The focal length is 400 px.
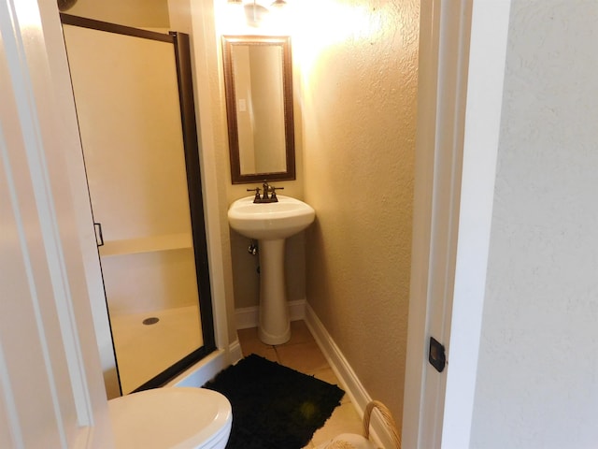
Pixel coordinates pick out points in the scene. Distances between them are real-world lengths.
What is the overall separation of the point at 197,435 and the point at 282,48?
2.04 meters

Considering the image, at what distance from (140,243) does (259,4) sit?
5.45 ft

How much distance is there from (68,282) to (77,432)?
229 millimetres

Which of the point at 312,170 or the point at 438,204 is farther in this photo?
the point at 312,170

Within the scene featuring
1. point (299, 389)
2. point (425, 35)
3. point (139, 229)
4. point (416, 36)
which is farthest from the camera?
point (139, 229)

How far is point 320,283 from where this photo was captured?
243 centimetres

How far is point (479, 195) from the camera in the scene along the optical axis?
0.60 m

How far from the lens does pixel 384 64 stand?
133 cm

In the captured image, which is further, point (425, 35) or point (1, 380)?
point (425, 35)

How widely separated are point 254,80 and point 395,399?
6.06 ft

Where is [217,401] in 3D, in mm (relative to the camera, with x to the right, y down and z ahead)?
(-273, 590, 1318)

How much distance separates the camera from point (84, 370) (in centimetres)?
67

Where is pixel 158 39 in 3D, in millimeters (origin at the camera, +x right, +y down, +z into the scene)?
(-639, -838, 1796)

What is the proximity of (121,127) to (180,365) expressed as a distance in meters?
1.50

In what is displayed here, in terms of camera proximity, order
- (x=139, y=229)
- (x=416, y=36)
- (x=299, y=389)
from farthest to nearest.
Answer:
(x=139, y=229) > (x=299, y=389) > (x=416, y=36)

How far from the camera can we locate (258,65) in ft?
7.64

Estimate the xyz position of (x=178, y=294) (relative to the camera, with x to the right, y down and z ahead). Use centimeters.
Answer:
(-81, 47, 267)

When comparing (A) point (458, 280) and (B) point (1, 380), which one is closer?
(B) point (1, 380)

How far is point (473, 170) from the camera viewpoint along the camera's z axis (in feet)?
1.92

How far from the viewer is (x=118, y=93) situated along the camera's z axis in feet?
7.98

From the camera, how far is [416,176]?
0.69 meters

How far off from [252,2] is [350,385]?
2108 millimetres

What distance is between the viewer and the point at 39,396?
467 mm
